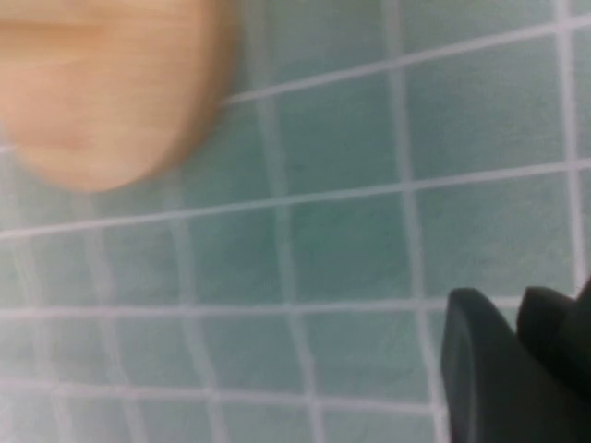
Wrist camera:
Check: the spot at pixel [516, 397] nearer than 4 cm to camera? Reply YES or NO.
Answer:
NO
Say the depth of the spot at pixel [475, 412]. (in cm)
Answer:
approx. 7.2 cm
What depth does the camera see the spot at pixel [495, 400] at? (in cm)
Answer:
approx. 7.4 cm
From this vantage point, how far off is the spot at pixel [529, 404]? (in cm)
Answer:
approx. 7.3 cm
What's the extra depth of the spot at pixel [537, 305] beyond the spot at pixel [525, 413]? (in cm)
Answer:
approx. 4.3 cm
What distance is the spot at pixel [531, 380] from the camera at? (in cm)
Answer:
approx. 7.9 cm
